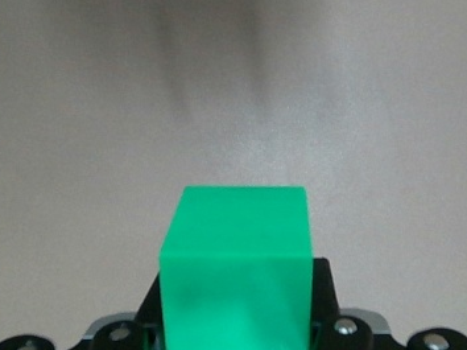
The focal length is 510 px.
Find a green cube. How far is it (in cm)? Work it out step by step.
Pixel: (236, 259)
Edges: (160, 280), (311, 280)
Size in pixels = 311 - 160 = 151 px
True size ≈ 3.4 cm
Depth = focal length × true size / size in pixels = 510 × 3.4 / 151 = 11.5 cm
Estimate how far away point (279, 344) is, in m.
0.115
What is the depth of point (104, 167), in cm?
28.2
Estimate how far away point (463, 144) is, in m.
0.290
